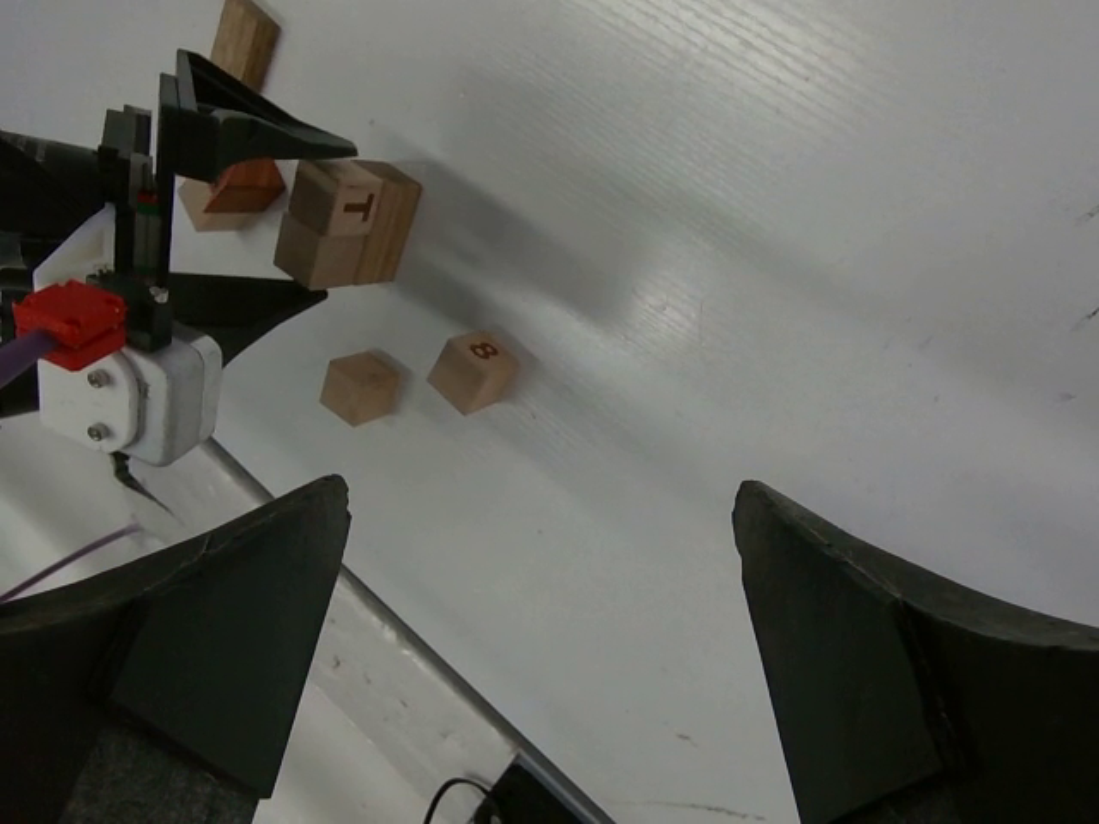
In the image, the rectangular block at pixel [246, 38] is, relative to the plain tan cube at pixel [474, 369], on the left.
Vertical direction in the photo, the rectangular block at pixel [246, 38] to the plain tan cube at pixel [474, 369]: down.
